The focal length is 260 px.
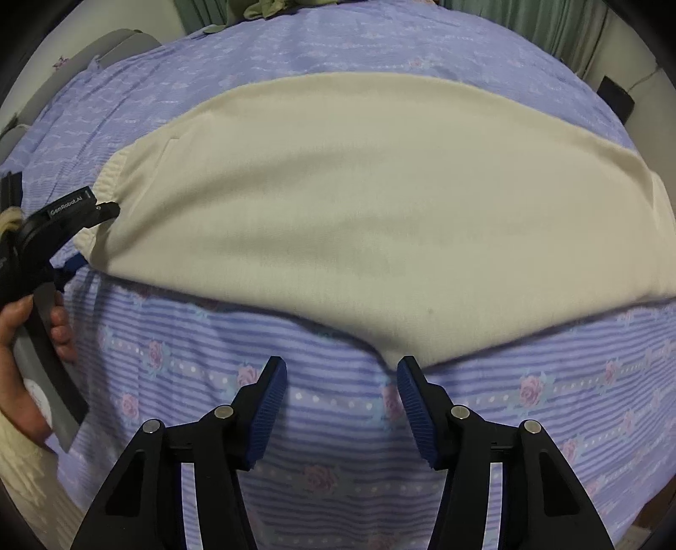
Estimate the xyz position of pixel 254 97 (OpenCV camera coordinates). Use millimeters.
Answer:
(-88, -193, 198)

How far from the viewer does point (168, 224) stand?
16.2 cm

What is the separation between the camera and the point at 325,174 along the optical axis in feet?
0.532

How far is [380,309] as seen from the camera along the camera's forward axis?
129 millimetres

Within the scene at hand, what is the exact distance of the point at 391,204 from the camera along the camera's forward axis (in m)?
0.152

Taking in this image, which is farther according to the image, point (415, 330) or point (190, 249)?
point (190, 249)

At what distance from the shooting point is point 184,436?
2.57 inches

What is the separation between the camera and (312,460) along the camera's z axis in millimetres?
124

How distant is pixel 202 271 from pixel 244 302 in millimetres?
35

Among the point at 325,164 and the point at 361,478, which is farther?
the point at 325,164

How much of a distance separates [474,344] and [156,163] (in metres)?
0.289

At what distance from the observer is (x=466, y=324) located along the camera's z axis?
4.72 inches

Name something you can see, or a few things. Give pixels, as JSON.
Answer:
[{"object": "grey headboard", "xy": [106, 47]}]

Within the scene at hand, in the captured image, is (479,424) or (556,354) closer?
(479,424)

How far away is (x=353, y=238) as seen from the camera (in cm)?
14.4

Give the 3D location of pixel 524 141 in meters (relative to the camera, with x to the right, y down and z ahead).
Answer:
(0.178, -0.146, 0.177)

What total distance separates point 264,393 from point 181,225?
5.48 inches

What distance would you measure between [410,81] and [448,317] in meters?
0.237
